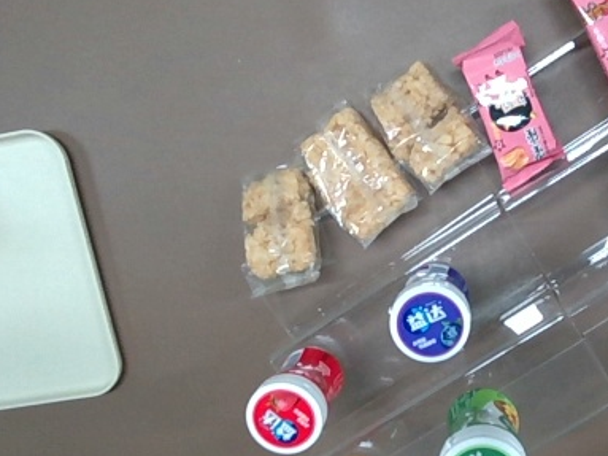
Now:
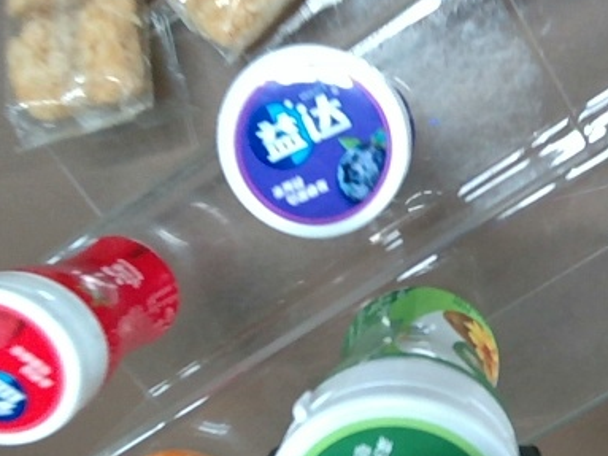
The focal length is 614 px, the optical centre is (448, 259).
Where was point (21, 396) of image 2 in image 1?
[295, 431]
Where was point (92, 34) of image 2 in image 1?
[293, 235]
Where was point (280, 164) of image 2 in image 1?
[415, 332]
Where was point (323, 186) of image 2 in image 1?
[434, 341]
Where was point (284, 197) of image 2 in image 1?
[417, 345]
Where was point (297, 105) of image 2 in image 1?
[424, 308]
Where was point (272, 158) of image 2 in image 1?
[412, 329]
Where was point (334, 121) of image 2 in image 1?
[439, 314]
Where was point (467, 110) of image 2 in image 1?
[494, 262]
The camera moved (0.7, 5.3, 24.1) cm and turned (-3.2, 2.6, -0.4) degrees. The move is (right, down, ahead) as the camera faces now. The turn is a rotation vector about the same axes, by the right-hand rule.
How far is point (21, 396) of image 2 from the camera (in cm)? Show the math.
Same point in image 1: (295, 431)
Lens distortion: small
With the camera's turn undone = (295, 431) rotated by (3.2, -2.6, 0.4) degrees = (266, 395)
Shift in x = 266 - 21 = 245 px
Pixels from centre = 266 - 448 = -182 px
Depth = (focal length · move right - pixels from centre · move ahead) / shift = (614 · 0.7 - (-182) · 24.1) / 245 = (429.8 - (-4386.2)) / 245 = 4816 / 245 = 19.7 cm
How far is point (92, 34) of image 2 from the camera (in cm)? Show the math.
Same point in image 1: (293, 235)
Lens distortion: small
With the camera's turn undone = (293, 235) rotated by (3.2, -2.6, 0.4) degrees = (263, 199)
Shift in x = 263 - 92 = 171 px
Pixels from centre = 263 - 448 = -185 px
Depth = (focal length · move right - pixels from centre · move ahead) / shift = (614 · 0.7 - (-185) · 24.1) / 171 = (429.8 - (-4458.5)) / 171 = 4888.3 / 171 = 28.6 cm
